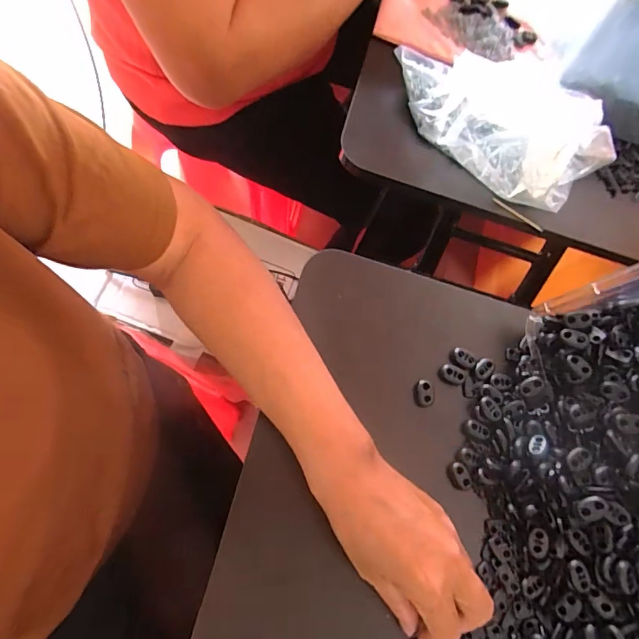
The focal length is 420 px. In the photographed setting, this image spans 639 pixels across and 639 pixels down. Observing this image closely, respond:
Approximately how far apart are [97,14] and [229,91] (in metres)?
0.241

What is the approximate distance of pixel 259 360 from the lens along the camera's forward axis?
0.290 metres

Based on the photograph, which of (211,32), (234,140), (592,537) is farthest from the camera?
(234,140)

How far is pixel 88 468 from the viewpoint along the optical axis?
0.964ft

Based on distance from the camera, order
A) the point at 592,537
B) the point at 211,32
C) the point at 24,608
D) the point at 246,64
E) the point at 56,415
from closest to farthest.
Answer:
1. the point at 56,415
2. the point at 24,608
3. the point at 592,537
4. the point at 211,32
5. the point at 246,64

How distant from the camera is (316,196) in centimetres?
72.3

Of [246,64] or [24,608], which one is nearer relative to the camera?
[24,608]

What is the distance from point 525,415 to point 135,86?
0.638 m

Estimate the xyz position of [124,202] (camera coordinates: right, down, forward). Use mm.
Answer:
(-112, -67, 245)

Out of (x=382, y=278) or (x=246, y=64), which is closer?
(x=382, y=278)

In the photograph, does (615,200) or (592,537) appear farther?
(615,200)

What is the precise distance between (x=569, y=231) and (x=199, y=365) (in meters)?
0.511

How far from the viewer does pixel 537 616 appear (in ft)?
1.026

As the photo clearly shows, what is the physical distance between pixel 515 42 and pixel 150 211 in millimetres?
489

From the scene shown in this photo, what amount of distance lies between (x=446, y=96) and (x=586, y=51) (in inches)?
5.26

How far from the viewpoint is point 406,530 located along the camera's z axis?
0.868ft

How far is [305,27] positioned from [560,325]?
39.3 cm

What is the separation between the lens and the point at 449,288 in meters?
0.388

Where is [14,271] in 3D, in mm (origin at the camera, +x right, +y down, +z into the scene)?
(-147, -23, 204)

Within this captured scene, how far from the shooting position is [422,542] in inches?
10.31

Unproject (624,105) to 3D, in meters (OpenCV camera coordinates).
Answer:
(0.323, -0.227, 0.451)

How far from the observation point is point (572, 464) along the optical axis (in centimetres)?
32.1

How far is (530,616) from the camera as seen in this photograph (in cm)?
31.1
